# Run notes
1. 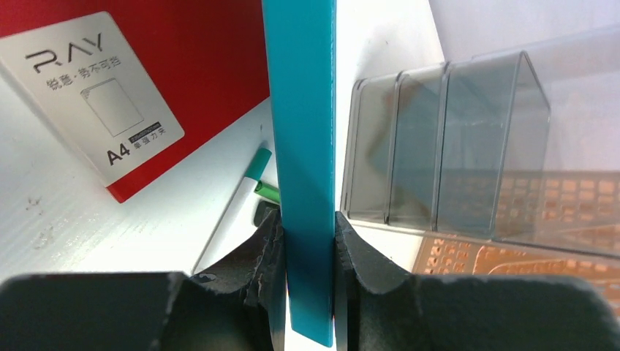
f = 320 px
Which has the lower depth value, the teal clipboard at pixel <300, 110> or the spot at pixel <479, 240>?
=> the teal clipboard at pixel <300, 110>
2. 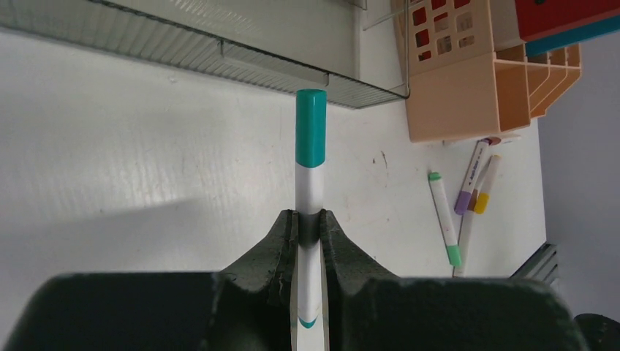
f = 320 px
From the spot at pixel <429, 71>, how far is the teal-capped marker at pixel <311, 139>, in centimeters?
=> about 23.7 centimeters
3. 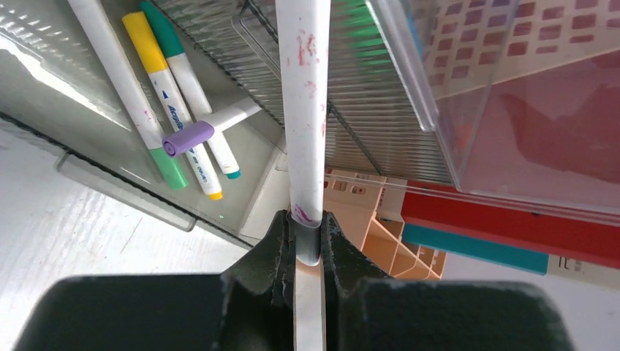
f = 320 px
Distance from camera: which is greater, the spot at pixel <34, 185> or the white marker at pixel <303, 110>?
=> the spot at pixel <34, 185>
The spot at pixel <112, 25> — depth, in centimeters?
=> about 16.7 centimeters
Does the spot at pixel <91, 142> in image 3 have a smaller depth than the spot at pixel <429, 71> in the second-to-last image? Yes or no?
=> yes
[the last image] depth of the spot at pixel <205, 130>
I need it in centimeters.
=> about 19.4 centimeters
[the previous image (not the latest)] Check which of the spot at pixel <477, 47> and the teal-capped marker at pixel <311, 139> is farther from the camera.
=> the spot at pixel <477, 47>
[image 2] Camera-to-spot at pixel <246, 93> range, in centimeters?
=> about 21.9 centimeters
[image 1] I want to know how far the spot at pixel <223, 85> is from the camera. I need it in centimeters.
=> about 23.4 centimeters
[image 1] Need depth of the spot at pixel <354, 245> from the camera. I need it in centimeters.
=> about 9.9 centimeters
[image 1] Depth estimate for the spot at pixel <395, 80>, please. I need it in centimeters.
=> about 33.8 centimeters
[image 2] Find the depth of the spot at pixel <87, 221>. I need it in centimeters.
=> about 16.0 centimeters
